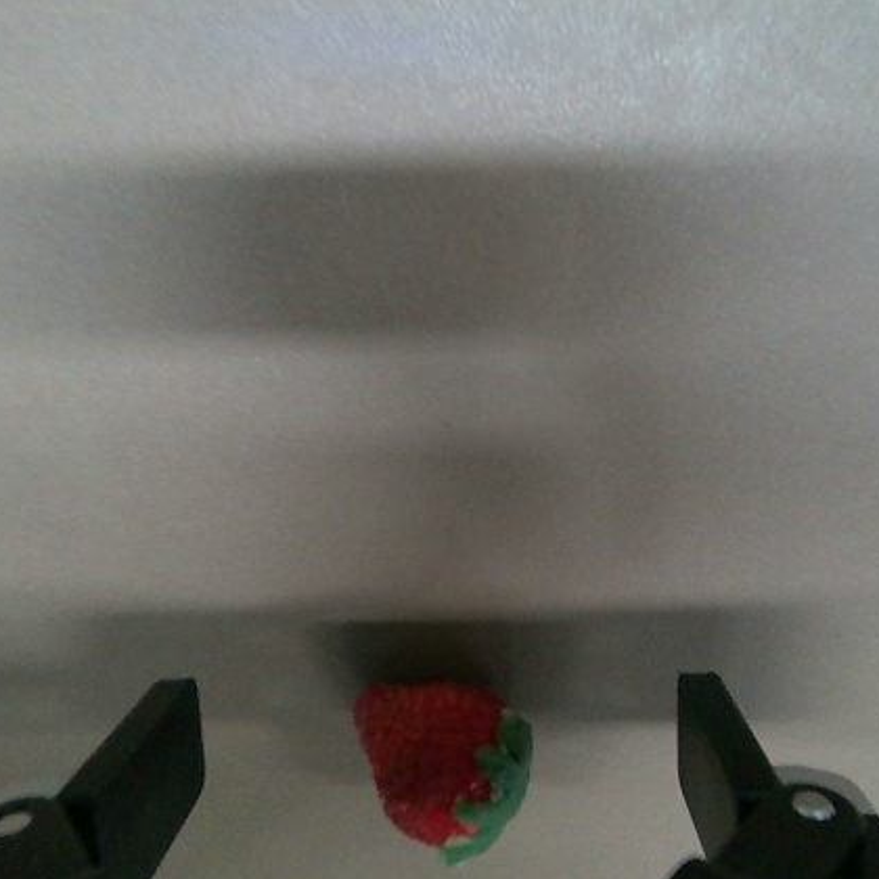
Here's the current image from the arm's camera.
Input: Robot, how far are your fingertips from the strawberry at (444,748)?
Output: 0.013 m
